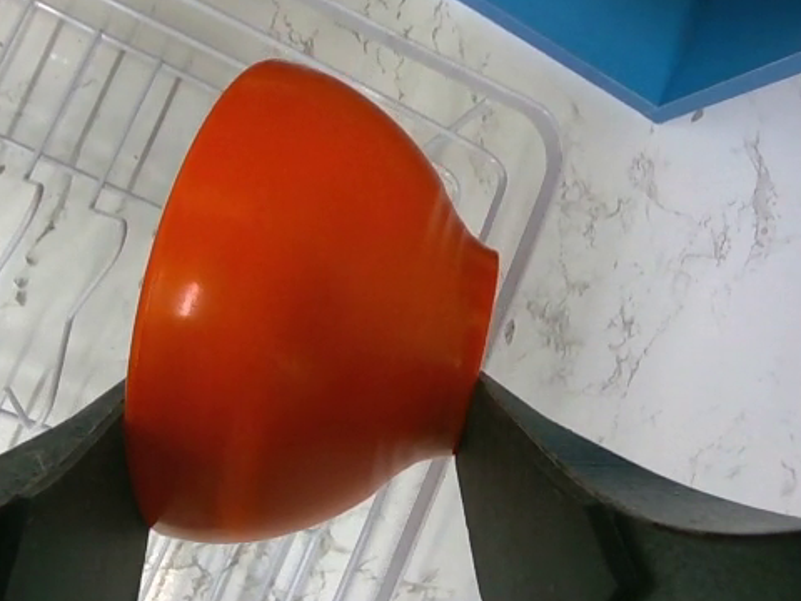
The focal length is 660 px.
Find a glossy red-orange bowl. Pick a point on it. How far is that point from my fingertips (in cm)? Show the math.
Where the fingertips would meet: pixel (307, 381), depth ≈ 14.9 cm
Glossy red-orange bowl: pixel (321, 287), depth ≈ 11.0 cm
Forward = object depth - fingertip depth = 11.0 - 14.9 = -3.9 cm
Right of the fingertips ≈ 0.3 cm
Down from the fingertips ≈ -2.1 cm
Distance = √(forward² + right² + down²) = √((-3.9)² + 0.3² + (-2.1)²) = 4.4 cm
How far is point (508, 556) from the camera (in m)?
0.104
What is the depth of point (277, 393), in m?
0.109
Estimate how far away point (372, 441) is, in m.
0.120
